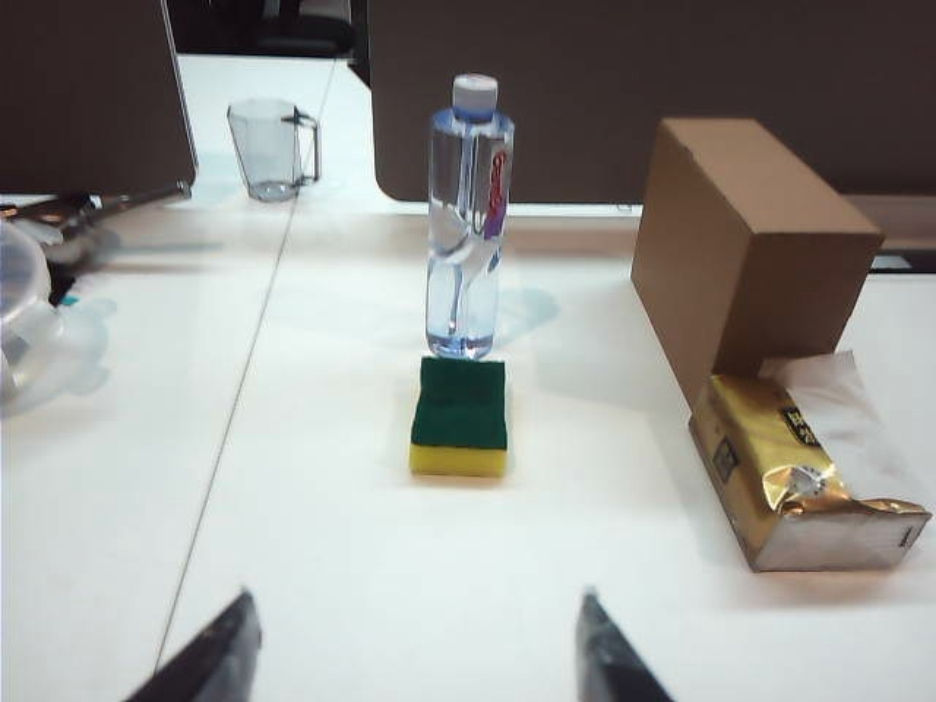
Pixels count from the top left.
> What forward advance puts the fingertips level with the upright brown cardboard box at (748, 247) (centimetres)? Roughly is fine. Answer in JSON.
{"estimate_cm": 36}
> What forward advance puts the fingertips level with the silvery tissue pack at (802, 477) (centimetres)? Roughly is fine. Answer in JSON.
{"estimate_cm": 26}
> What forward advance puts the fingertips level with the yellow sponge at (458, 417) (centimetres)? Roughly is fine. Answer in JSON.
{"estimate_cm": 34}
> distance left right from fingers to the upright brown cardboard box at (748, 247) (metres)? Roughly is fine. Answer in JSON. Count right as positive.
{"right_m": 0.19}
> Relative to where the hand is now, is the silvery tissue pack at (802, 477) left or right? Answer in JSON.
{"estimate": "right"}
